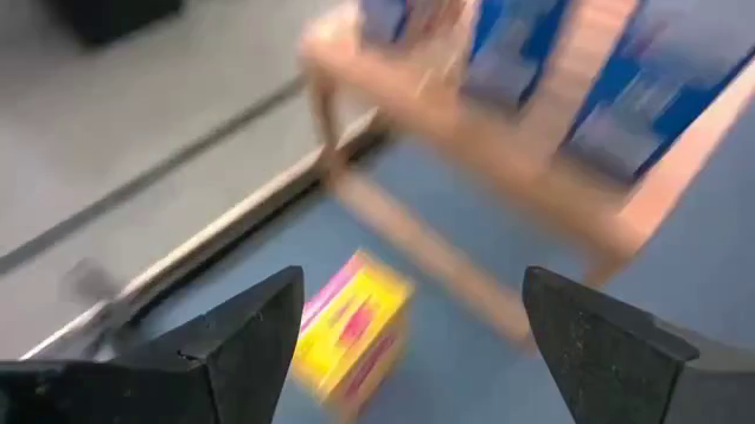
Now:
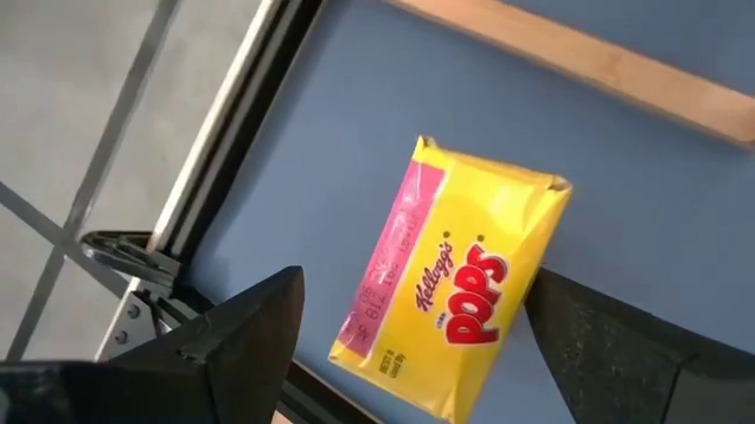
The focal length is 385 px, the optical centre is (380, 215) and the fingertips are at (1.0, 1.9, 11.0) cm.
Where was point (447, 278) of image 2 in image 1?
[348, 313]
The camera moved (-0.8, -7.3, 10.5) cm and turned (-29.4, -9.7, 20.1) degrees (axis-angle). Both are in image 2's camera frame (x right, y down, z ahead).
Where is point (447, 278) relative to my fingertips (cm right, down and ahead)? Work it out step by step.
Match in image 1: (348, 313)
Lens distortion: small
With the camera's turn undone = (348, 313) rotated by (29.4, 9.7, -20.1) degrees = (414, 108)
Disparity in y = 108 - 278 = -170 px
Pixels from centre = 108 - 215 = -107 px
Depth = (focal length * move down - pixels from centre * move ahead) / disparity = (385 * (-7.3) - (-107) * 10.5) / (-170) = (-2810.5 - (-1123.5)) / (-170) = -1687 / (-170) = 9.9 cm
Right of the camera = (x - centre x) * depth / focal length = (447 - 380) * 9.9 / 385 = 1.7 cm
Down from the camera = (y - centre y) * depth / focal length = (278 - 215) * 9.9 / 385 = 1.6 cm
From the fingertips = (right, down, depth) - fingertips = (1.7, 1.6, 9.9) - (1.0, 1.9, 11.0) = (0.7, -0.3, -1.1) cm
Would the fingertips close on that exact spot? yes
